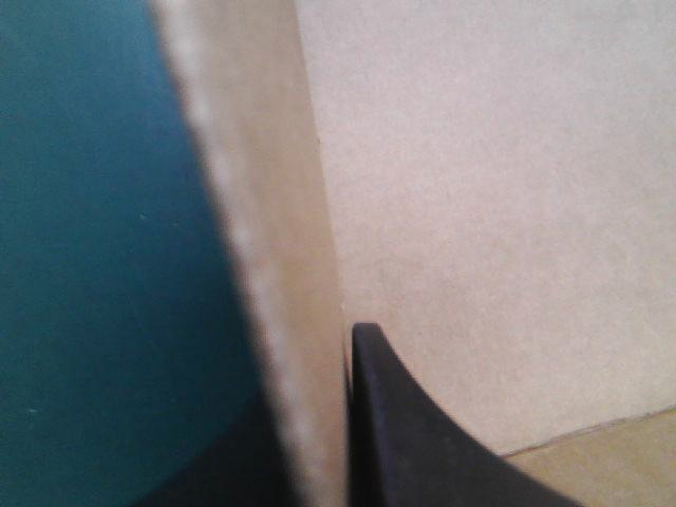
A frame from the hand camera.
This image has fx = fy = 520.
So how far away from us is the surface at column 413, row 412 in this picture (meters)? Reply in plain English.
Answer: I'd say 0.080m.
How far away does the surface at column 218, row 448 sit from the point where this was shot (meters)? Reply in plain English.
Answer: Somewhere near 0.072m.
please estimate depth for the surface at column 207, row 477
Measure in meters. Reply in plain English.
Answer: 0.064m.
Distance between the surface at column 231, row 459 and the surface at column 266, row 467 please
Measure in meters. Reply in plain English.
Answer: Close to 0.005m.
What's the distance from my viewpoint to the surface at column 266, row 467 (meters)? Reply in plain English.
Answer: 0.067m from the camera.
